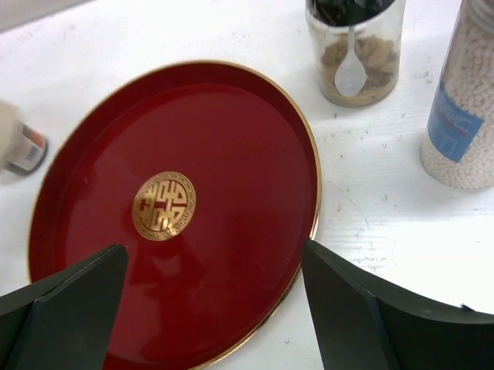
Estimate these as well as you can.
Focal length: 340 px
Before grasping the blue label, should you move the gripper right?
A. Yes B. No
A
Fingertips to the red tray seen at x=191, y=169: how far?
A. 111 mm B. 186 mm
B
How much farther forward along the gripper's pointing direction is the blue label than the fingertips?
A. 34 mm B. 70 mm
B
